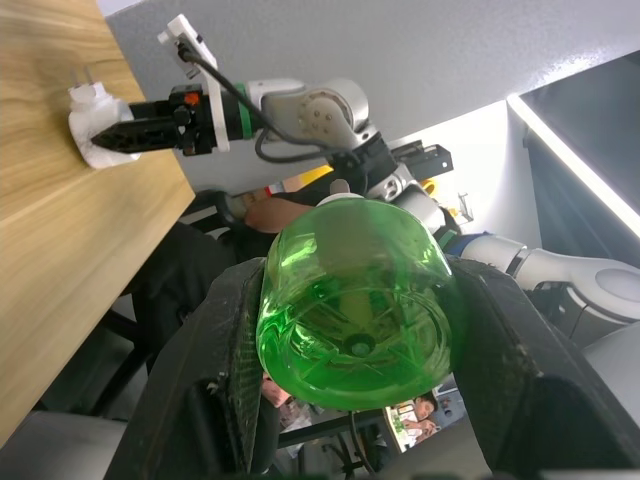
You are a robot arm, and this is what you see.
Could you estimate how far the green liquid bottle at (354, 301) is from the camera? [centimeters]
7.5cm
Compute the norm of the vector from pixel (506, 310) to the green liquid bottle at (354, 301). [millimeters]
27mm
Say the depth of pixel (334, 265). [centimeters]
7.3cm
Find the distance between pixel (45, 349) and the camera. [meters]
0.249m
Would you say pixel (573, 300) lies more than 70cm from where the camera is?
No
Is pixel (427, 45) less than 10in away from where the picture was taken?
No
